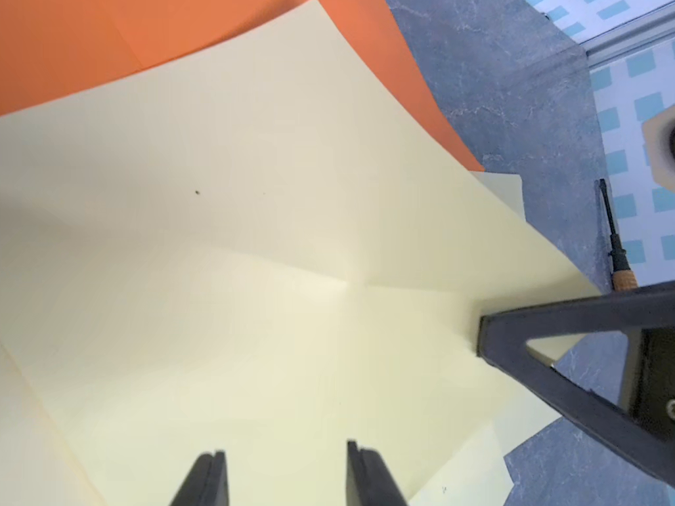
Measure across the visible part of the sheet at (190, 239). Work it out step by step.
Actual span ≈ 25.2 cm
Edge pixels: (57, 101), (425, 481)
Apparent span = √((425 − 57)² + (481 − 101)²) = 529 px
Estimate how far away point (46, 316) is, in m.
0.147
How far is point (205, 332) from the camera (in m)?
0.179
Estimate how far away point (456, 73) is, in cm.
35.4
